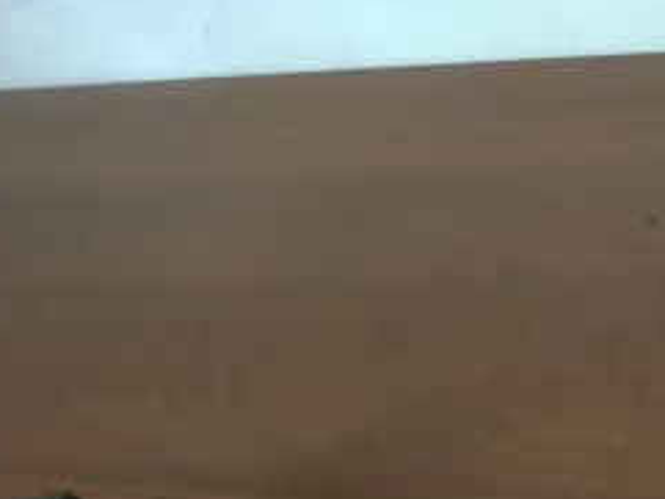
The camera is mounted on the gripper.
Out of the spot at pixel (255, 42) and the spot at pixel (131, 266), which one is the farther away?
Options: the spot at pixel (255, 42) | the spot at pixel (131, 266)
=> the spot at pixel (255, 42)
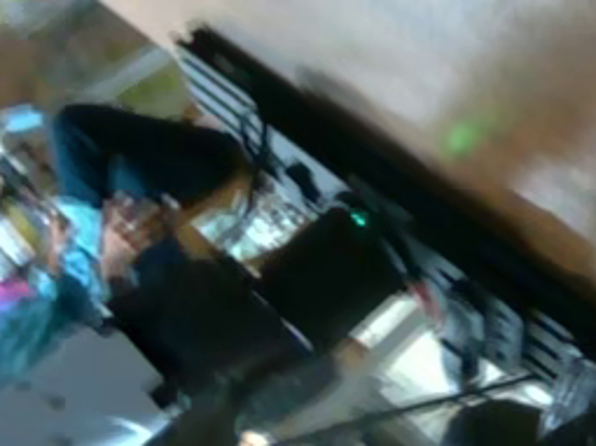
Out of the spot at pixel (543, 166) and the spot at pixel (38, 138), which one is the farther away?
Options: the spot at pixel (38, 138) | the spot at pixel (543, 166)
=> the spot at pixel (38, 138)
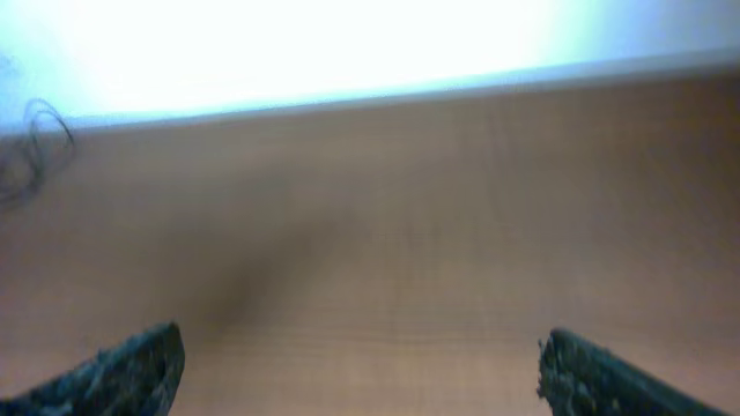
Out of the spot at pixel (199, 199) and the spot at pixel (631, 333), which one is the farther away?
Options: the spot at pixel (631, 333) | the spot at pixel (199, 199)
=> the spot at pixel (199, 199)
